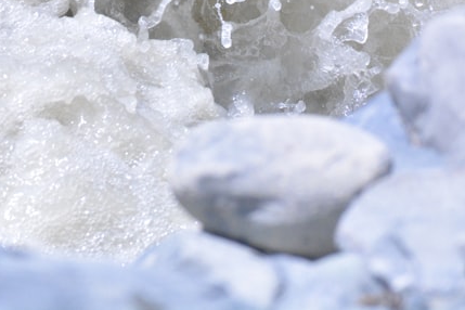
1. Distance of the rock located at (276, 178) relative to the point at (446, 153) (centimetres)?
About 15.7 cm.
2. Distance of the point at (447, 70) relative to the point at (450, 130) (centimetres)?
About 5.5 cm.
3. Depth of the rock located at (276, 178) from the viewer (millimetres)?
Its depth is about 1562 mm.
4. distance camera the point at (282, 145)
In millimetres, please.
1573 mm or so.
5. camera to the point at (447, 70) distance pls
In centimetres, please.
158.4 cm or so.
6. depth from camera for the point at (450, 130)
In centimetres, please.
The point at (450, 130) sits about 157.0 cm away.
